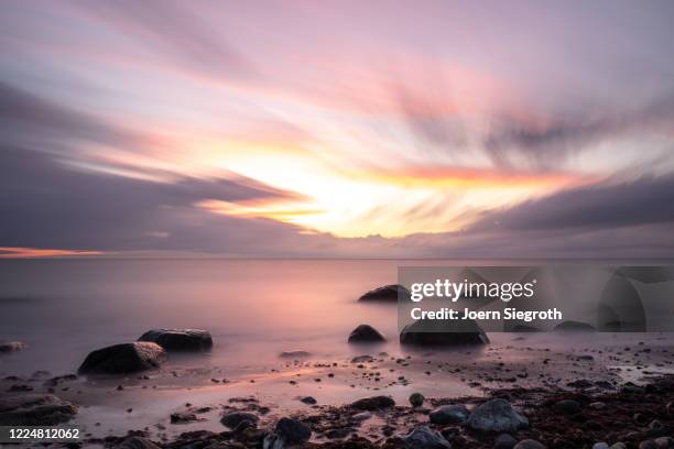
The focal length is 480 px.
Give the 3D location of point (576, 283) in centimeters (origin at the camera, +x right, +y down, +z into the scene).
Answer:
(2768, 681, 5584)

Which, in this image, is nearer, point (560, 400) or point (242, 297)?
point (560, 400)

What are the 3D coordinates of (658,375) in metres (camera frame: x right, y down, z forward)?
(10.53, 4.97, 15.84)

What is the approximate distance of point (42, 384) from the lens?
15.8 metres

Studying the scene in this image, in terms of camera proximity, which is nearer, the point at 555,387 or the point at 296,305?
the point at 555,387

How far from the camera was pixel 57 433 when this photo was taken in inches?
416

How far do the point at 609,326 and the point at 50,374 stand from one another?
1089 inches

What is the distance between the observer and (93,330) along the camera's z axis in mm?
31500

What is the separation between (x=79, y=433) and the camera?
34.9ft

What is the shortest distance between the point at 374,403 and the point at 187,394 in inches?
223

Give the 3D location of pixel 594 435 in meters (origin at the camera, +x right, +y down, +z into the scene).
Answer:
(5.25, 4.30, 9.86)

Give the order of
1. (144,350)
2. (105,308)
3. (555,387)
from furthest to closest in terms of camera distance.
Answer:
(105,308) → (144,350) → (555,387)

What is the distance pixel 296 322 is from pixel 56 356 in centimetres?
1576

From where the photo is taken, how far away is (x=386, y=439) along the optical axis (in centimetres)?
997

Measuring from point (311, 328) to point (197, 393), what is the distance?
17450mm

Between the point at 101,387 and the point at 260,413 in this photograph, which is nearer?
the point at 260,413

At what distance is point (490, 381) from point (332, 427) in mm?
6772

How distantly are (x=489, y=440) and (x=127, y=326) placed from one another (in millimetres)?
30312

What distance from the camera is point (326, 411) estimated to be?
477 inches

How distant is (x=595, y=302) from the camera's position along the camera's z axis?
41.1 meters

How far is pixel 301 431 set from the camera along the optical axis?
9.98m

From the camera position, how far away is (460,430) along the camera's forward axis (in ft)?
33.8

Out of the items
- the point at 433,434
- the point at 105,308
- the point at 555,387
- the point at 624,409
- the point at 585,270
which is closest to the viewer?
the point at 433,434
